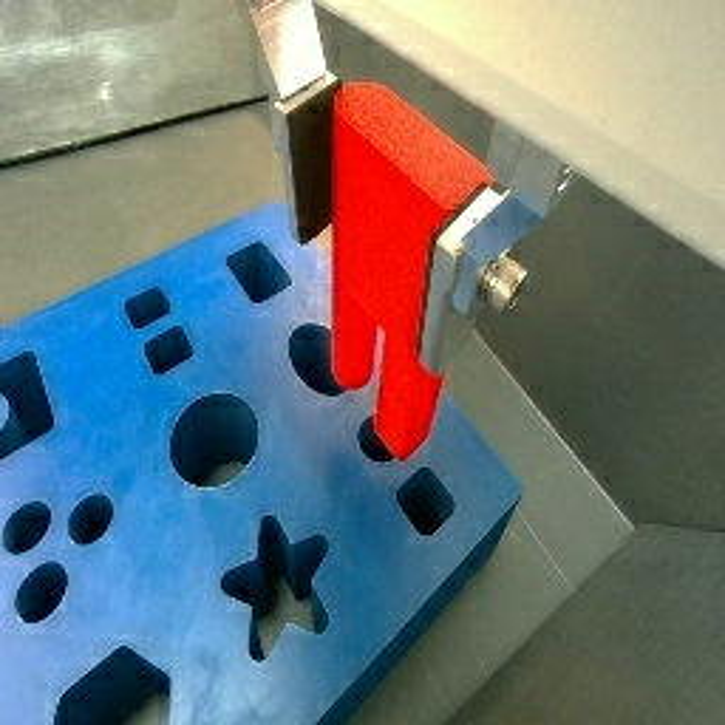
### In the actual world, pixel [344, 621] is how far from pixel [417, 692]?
6.1 cm

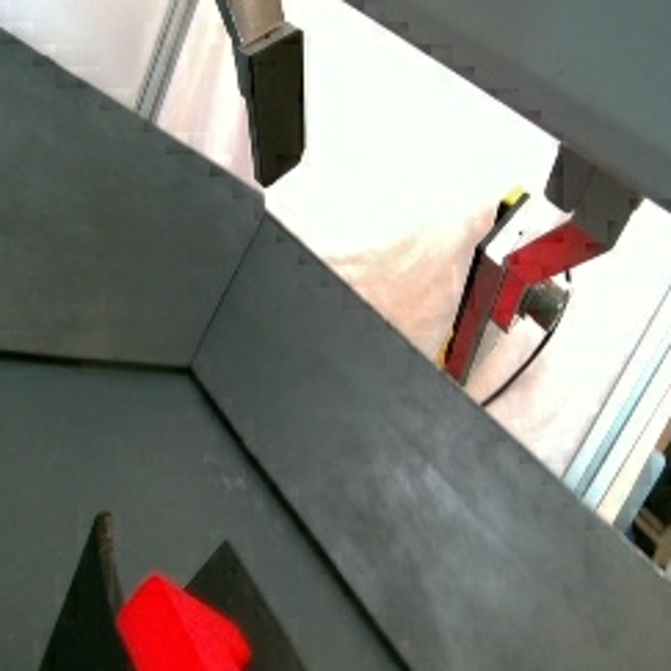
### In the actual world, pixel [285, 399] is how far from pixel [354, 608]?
17.1 cm

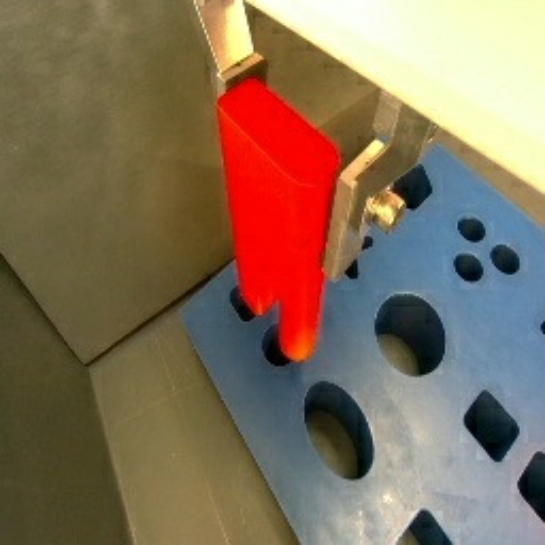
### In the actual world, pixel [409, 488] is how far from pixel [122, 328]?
22.0 cm

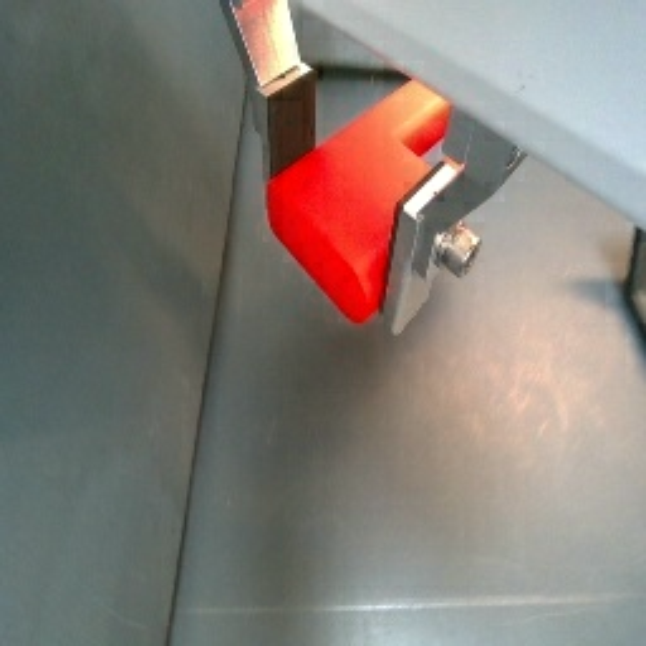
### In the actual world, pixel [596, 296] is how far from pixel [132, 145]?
22.8 cm

